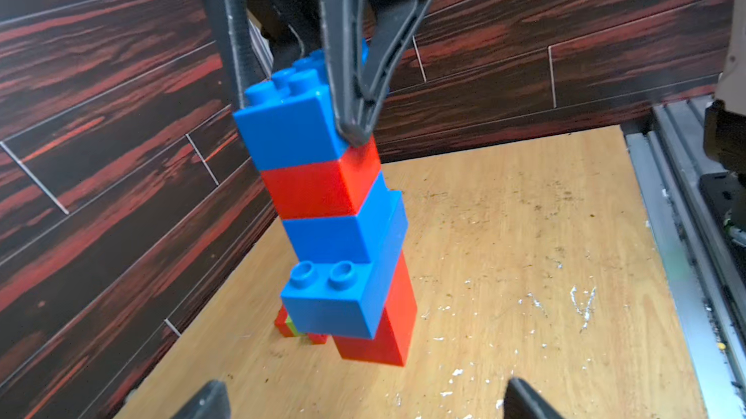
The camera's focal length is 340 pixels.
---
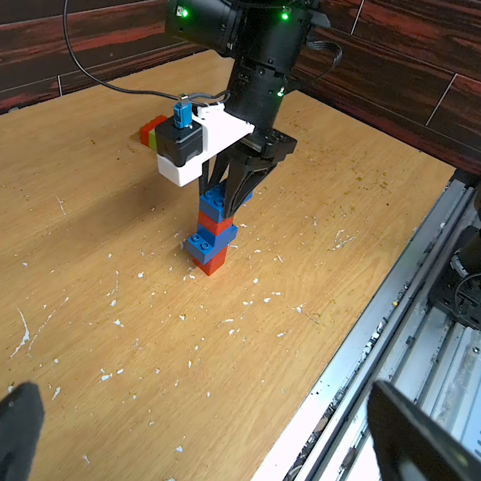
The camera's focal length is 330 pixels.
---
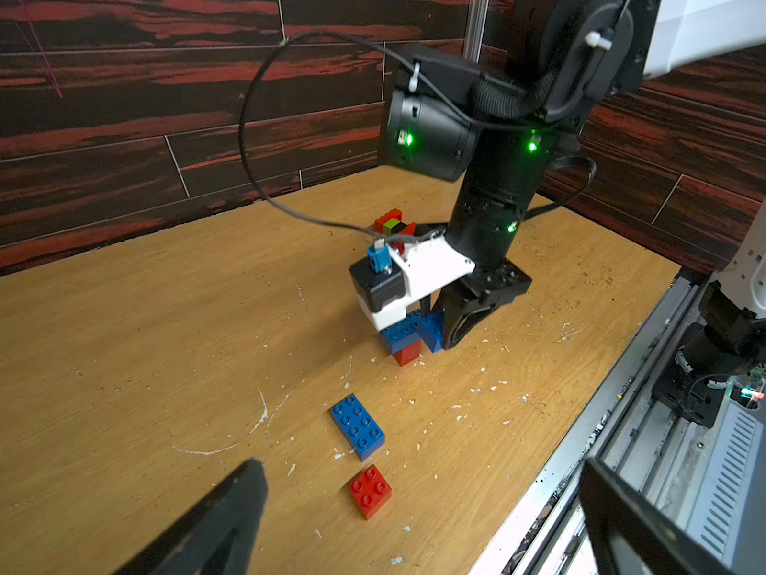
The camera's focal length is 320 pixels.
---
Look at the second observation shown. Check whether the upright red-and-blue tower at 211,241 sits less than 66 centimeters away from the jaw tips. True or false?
True
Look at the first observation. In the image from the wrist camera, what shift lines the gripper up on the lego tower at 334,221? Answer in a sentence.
You point straight at the lego tower at 334,221 after moving 0.8 centimeters left and 3.2 centimeters up.
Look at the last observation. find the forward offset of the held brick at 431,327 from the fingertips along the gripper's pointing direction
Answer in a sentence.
Along the tool axis, the held brick at 431,327 sits beyond the tool tip by 22.1 centimeters.
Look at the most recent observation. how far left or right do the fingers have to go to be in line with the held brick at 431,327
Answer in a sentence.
I need to move sideways to line up with the held brick at 431,327, and the move is 1.8 centimeters right.
